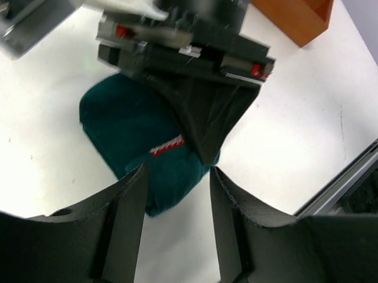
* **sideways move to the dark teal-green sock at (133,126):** 4.4 centimetres left
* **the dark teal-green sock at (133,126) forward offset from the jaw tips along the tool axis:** 6.0 centimetres
